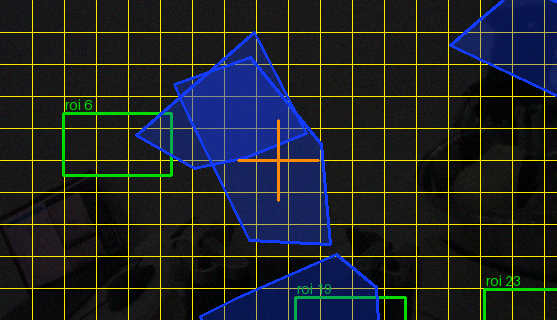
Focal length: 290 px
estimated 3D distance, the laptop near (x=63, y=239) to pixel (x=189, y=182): 0.406 meters
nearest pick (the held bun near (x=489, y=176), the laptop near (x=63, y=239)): The held bun
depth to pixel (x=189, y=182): 0.747 meters
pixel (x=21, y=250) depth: 0.825 meters
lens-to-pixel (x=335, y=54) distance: 0.624 meters
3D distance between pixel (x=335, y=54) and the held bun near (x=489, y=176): 0.415 meters
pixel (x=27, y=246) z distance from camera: 0.820 meters
